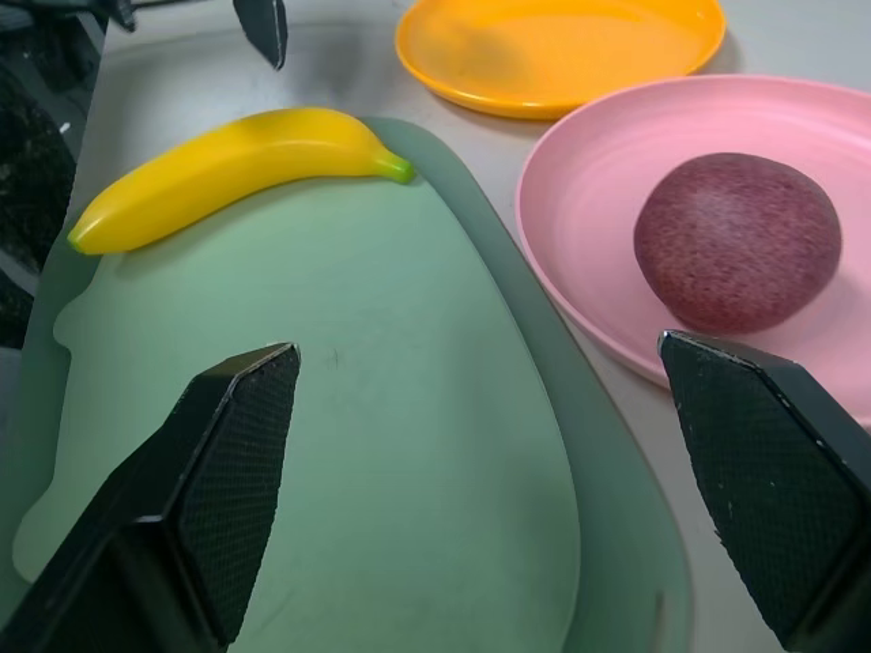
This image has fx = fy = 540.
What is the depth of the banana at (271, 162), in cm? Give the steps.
Physical size ≈ 13.7 cm
Endpoints: (86, 208), (375, 137)
Size in the image = √((375 - 86)² + (208 - 137)²) = 298 px
Depth = focal length · physical size / size in the image = 540 · 13.7 / 298 = 24.8 cm
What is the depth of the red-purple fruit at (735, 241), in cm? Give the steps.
Physical size ≈ 5.7 cm
Endpoints: (669, 308), (803, 174)
Size in the image = √((803 - 669)² + (308 - 174)²) = 190 px
Depth = focal length · physical size / size in the image = 540 · 5.7 / 190 = 16.2 cm
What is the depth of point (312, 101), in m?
0.347
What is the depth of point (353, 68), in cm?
36.6
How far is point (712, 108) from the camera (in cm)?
26.9
